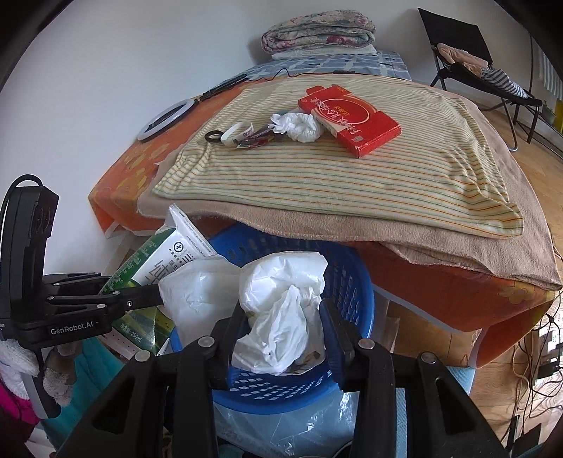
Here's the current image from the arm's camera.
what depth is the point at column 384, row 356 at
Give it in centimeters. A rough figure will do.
~7 cm
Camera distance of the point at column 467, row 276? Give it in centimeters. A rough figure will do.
~15 cm
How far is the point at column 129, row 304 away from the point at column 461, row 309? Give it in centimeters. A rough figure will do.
~37 cm
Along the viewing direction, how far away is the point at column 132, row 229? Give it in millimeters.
~574 mm
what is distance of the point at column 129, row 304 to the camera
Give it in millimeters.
~129 mm
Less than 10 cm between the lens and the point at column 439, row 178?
Nope
